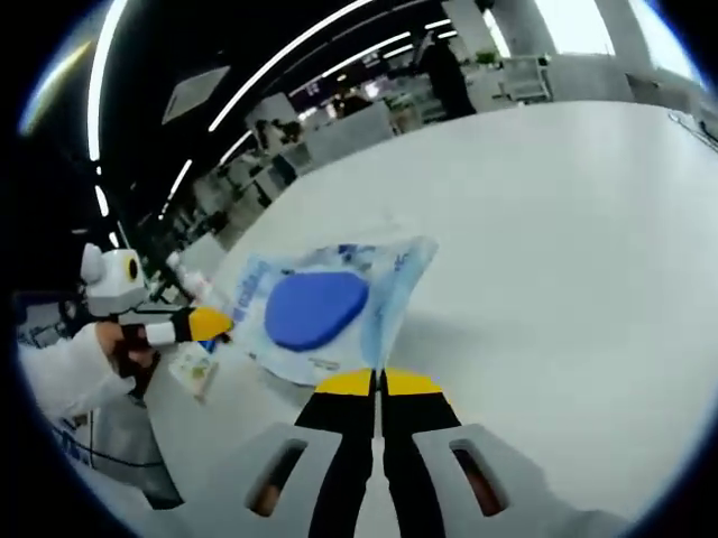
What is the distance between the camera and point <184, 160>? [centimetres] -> Somewhere near 342.0 centimetres.
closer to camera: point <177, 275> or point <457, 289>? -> The closer one is point <457, 289>.
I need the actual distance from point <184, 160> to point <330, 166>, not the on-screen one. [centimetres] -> Roughly 473.8 centimetres.
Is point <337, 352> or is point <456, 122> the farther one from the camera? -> Farther: point <456, 122>
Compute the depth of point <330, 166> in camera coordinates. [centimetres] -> Roughly 94.2 centimetres from the viewpoint.
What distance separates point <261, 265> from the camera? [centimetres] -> The camera is 24.8 centimetres from point <261, 265>.
